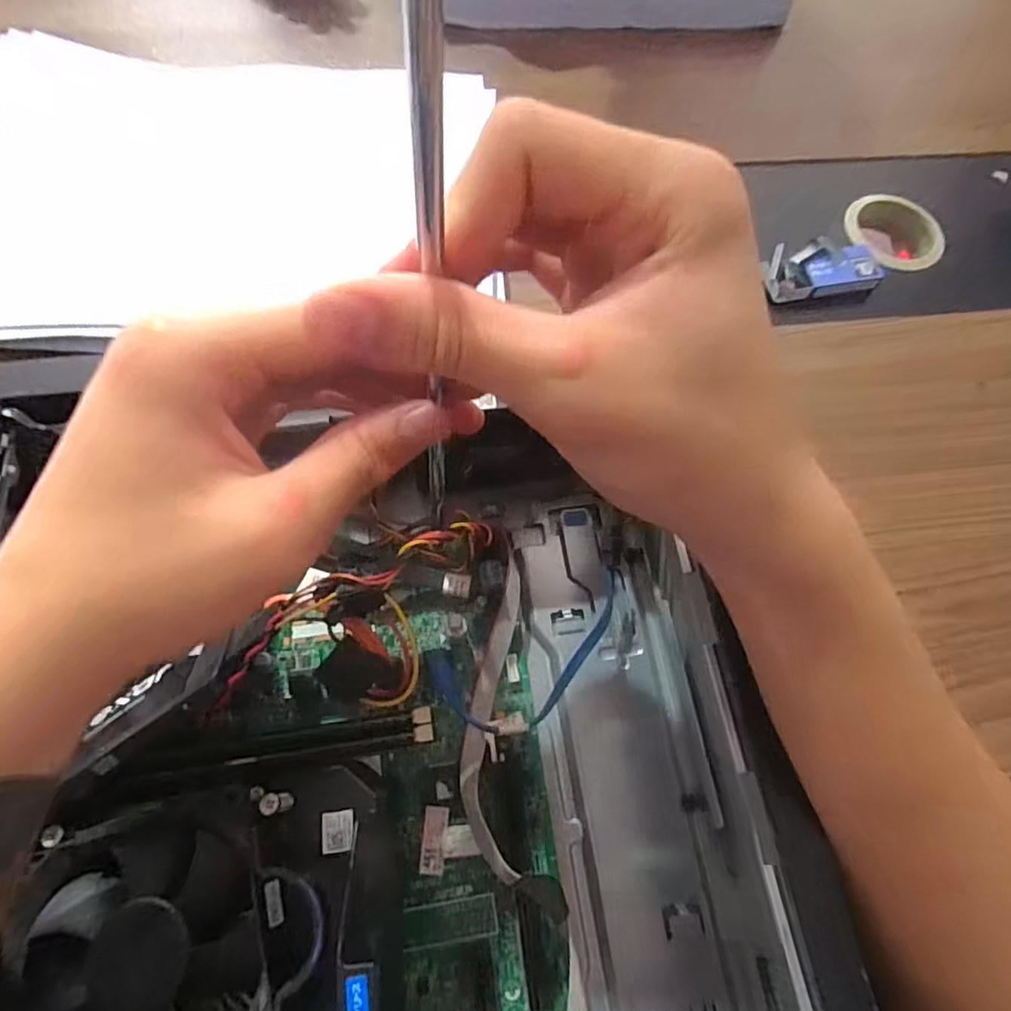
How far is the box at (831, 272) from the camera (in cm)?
40.1
